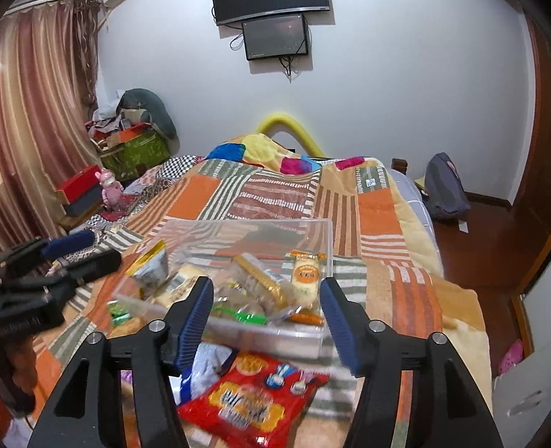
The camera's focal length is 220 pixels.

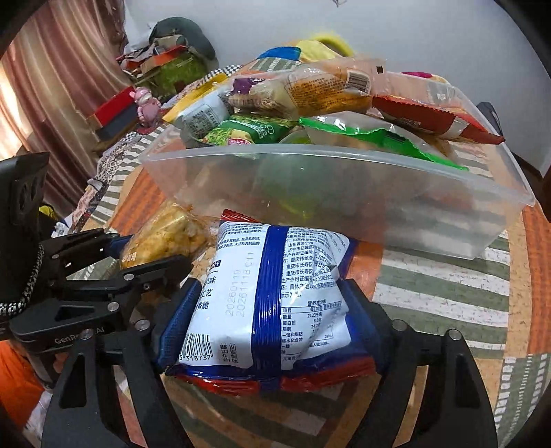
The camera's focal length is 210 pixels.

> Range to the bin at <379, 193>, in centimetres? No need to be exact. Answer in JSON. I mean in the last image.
{"answer_cm": 9}
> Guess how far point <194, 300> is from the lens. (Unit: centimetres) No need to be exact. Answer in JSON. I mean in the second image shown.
{"answer_cm": 9}
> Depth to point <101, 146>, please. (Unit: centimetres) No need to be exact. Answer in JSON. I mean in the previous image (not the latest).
{"answer_cm": 133}
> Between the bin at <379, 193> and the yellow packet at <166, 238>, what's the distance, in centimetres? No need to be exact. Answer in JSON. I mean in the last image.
{"answer_cm": 13}
